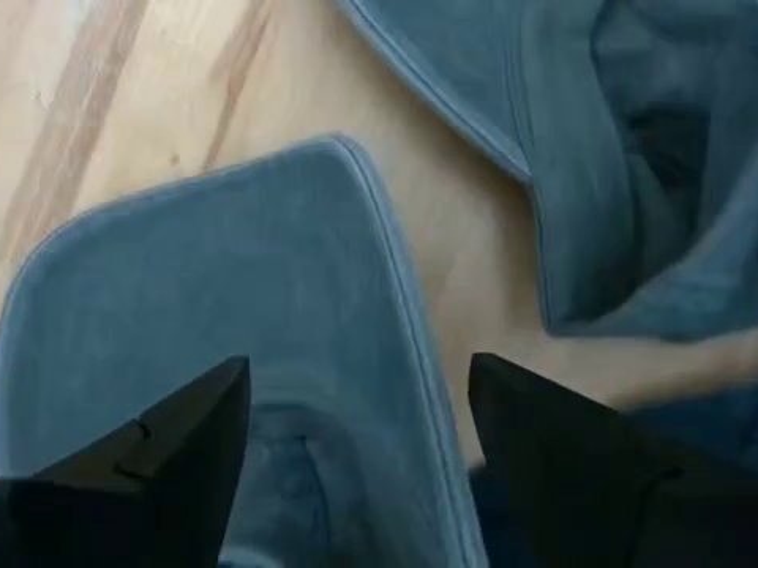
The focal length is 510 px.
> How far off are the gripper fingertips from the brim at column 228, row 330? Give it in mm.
approximately 81mm
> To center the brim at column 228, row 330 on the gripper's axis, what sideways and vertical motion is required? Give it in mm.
39mm left, 22mm down
